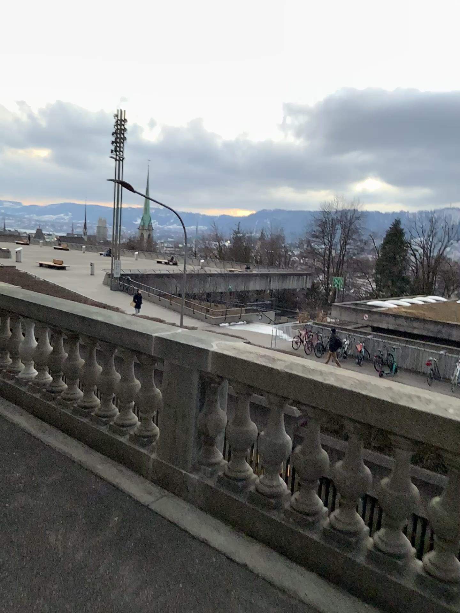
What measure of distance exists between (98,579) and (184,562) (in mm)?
468

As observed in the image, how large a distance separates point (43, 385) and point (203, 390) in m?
2.11

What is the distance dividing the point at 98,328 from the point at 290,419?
1881 mm

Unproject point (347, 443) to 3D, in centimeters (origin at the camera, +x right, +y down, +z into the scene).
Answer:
(62, 75, 269)

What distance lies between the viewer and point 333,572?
2691mm

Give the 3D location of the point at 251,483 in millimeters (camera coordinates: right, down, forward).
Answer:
(137, 1119, 3104)

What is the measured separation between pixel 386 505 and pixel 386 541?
0.57 feet

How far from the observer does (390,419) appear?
2430 millimetres

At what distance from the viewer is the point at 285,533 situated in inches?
113

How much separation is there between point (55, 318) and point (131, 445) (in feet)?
4.57

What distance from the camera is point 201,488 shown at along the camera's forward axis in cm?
330

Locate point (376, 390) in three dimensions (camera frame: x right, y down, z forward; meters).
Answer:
(0.74, 0.46, 2.57)

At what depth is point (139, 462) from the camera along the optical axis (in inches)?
146

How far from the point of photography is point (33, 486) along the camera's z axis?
3412 millimetres

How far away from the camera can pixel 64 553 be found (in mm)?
2758

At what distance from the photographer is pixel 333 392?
264 centimetres

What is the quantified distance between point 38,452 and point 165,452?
1.11 m

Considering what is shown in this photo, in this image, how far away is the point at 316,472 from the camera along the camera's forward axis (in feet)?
9.23
